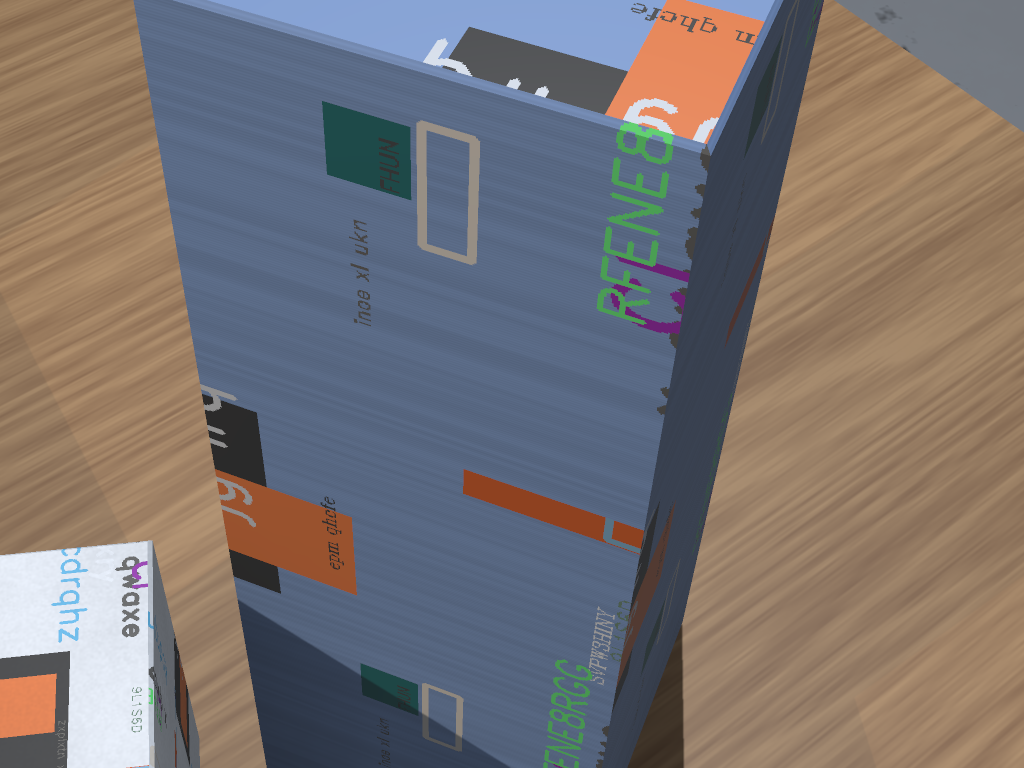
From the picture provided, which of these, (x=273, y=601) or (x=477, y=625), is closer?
(x=477, y=625)

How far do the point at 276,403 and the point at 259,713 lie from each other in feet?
0.357

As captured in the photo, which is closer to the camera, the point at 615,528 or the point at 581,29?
the point at 581,29

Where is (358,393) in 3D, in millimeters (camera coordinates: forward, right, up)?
(239, -22, -1)

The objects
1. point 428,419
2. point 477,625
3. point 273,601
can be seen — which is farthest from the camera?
point 273,601

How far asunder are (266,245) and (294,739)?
5.87 inches

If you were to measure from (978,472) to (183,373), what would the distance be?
207 millimetres

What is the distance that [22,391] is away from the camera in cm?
42.1

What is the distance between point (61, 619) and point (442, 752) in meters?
0.078

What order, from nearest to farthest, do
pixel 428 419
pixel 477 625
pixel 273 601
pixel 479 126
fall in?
pixel 479 126
pixel 428 419
pixel 477 625
pixel 273 601

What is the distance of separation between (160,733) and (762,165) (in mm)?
143

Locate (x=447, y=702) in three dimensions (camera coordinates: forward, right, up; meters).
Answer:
(0.300, -0.012, -0.059)

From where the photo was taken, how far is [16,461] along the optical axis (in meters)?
0.407

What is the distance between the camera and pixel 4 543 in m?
0.391

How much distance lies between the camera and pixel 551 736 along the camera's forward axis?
29.4cm

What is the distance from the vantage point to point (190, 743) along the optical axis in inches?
13.32

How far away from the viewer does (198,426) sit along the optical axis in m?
0.416

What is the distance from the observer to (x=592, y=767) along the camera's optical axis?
0.297 m

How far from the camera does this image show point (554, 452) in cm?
23.1

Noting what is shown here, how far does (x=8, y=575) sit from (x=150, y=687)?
36mm

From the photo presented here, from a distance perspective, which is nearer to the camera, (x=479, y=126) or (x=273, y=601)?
(x=479, y=126)

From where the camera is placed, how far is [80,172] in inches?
18.61

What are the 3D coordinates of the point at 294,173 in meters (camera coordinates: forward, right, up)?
(0.208, -0.028, 0.027)
